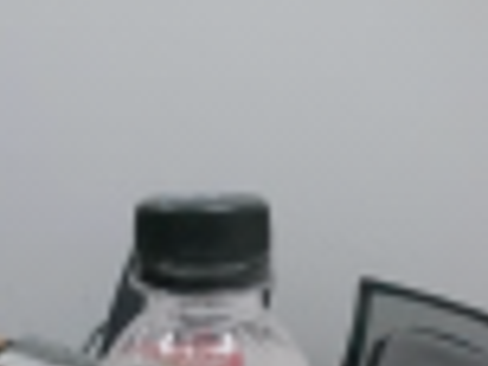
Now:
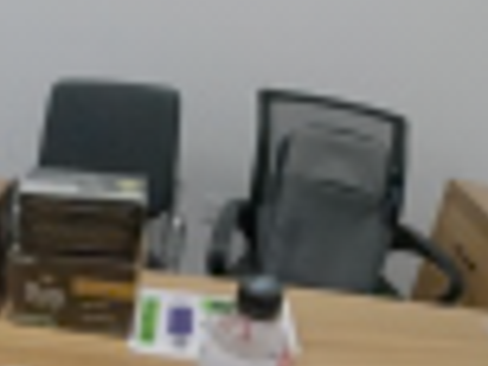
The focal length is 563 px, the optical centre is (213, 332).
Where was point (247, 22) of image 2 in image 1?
[356, 200]
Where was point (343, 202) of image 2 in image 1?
out of view
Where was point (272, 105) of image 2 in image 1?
[373, 299]
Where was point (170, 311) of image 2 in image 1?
out of view
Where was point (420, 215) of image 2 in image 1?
out of view
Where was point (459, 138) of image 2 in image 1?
out of view
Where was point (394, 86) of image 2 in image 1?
out of view
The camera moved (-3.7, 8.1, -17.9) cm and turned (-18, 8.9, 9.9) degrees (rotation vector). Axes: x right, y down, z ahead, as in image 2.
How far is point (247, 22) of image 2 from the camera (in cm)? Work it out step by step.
Match in image 1: (356, 200)
Lens distortion: too large to triangulate
Depth ≈ 154.5 cm
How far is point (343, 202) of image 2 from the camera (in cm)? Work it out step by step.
Match in image 1: out of view, so can't triangulate
Depth ≈ 132.7 cm
